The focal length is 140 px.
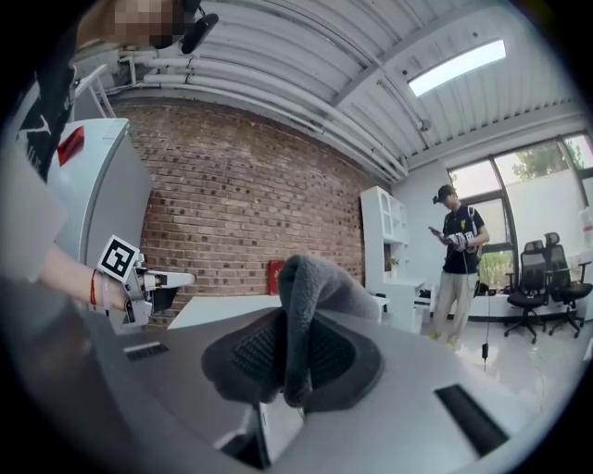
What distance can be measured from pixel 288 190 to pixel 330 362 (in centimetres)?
133.1

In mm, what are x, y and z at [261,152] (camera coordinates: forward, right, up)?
(1185, -358, 823)

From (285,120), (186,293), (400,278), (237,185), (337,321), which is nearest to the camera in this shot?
(337,321)

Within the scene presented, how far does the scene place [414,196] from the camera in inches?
84.21

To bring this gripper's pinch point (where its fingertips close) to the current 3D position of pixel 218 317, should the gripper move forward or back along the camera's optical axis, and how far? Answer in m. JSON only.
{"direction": "forward", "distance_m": 0.456}

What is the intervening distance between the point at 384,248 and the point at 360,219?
2.227 ft

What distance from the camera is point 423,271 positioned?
1.910m

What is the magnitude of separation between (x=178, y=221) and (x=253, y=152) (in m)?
0.874

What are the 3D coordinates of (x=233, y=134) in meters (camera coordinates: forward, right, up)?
(1.055, -0.618, 0.970)

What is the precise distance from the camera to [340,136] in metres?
1.618

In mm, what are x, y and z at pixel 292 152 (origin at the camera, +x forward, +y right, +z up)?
(1370, -75, 934)

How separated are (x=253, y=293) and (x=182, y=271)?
1.743ft

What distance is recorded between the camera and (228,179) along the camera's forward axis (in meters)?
1.006

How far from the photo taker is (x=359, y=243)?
1724 millimetres

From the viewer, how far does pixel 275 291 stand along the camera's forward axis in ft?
3.400

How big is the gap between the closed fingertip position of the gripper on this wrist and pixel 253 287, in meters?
1.022

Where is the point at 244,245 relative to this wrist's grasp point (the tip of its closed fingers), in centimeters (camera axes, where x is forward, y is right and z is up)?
(91.2, -41.2, -0.4)

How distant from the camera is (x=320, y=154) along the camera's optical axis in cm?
158.8

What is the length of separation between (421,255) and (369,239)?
1.358 metres

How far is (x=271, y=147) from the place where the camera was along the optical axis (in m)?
1.248

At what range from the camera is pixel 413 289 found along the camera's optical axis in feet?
3.611

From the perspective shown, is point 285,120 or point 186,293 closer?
point 186,293

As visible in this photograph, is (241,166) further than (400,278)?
No

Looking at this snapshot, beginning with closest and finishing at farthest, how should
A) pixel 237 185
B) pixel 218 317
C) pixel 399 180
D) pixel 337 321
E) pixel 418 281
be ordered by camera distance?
pixel 337 321 → pixel 218 317 → pixel 237 185 → pixel 418 281 → pixel 399 180

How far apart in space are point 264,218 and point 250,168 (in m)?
0.470

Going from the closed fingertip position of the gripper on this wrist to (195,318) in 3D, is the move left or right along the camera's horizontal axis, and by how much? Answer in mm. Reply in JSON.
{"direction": "left", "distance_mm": 464}
